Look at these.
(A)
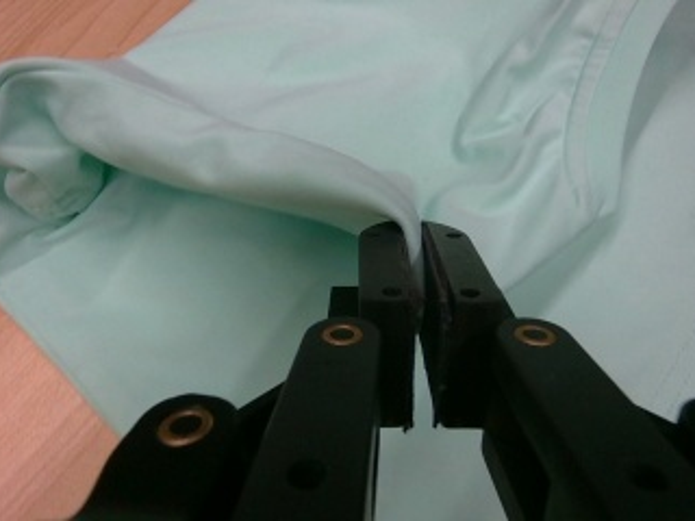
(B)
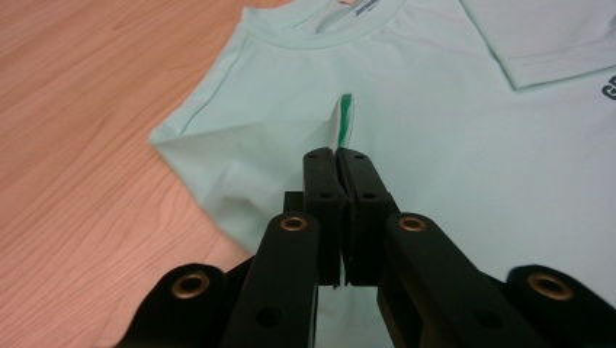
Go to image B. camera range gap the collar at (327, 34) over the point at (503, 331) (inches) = 6.1
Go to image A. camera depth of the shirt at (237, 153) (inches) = 4.6
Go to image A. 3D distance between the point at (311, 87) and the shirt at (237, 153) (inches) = 2.7
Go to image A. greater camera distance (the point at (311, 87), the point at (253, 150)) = point at (311, 87)
